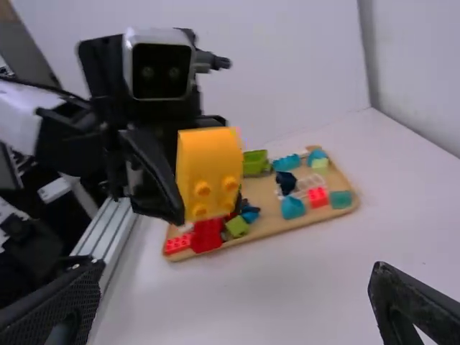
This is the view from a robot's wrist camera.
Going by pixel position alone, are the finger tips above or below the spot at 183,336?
above
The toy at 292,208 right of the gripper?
yes
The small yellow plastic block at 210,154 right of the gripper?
no
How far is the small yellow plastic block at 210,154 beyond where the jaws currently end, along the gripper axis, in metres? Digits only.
0.066
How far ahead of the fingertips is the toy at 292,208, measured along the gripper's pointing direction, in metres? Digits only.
0.355
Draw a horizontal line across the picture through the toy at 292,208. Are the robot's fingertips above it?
no
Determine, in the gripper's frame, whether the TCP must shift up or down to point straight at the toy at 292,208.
down
